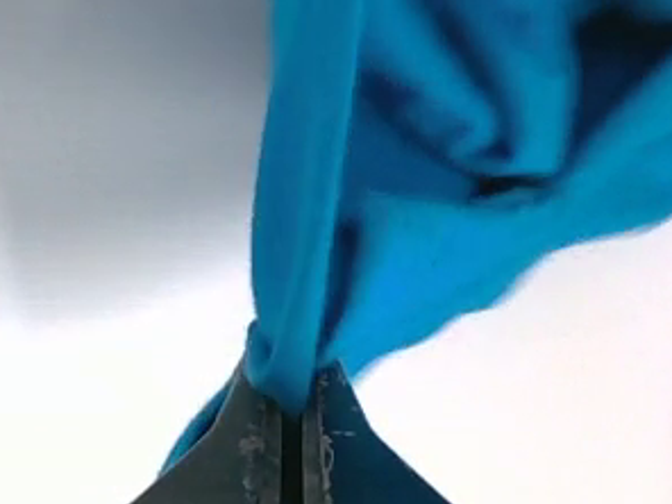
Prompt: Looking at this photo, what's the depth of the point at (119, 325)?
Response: 247 mm.

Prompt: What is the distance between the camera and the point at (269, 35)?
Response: 242 mm.

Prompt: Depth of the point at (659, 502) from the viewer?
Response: 407 mm.

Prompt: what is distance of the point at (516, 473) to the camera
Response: 350 mm.

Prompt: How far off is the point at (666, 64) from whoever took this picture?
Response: 275 mm.

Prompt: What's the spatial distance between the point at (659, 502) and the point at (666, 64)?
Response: 222 mm.

